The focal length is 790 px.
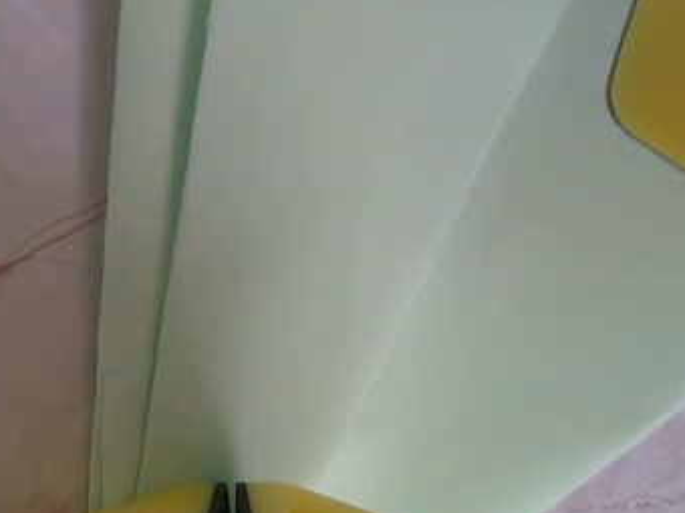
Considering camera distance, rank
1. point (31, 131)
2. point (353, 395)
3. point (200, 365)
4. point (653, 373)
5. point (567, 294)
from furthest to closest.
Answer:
point (653, 373)
point (567, 294)
point (353, 395)
point (200, 365)
point (31, 131)

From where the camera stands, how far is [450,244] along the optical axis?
10.4 cm

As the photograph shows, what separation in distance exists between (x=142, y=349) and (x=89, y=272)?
1.1 centimetres

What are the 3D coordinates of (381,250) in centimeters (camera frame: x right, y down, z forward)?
(0.4, -0.1, 9.5)

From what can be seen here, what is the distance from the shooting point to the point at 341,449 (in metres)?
0.107

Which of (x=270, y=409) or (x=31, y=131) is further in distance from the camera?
(x=270, y=409)

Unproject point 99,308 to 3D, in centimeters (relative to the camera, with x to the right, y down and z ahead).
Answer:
(-2.3, 0.5, 7.2)

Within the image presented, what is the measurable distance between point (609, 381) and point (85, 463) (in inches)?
4.12

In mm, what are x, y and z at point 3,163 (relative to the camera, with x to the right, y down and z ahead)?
(-27, -7, 60)

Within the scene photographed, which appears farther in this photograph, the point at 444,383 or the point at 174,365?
the point at 444,383

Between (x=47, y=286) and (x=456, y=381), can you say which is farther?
(x=456, y=381)

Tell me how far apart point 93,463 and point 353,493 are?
1.79 inches

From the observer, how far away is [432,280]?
4.11 inches

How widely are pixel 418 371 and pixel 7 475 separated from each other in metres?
0.057

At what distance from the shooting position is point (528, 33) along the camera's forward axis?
9.7 cm

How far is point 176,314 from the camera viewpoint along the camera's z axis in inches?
3.06

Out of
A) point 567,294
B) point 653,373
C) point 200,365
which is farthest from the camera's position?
point 653,373

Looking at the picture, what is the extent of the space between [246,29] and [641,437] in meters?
0.138

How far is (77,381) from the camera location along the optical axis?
73 mm

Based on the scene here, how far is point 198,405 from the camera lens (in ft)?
0.278

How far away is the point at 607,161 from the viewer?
0.121 meters

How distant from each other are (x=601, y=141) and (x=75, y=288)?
0.261 ft

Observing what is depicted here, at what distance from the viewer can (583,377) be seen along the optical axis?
0.476 feet
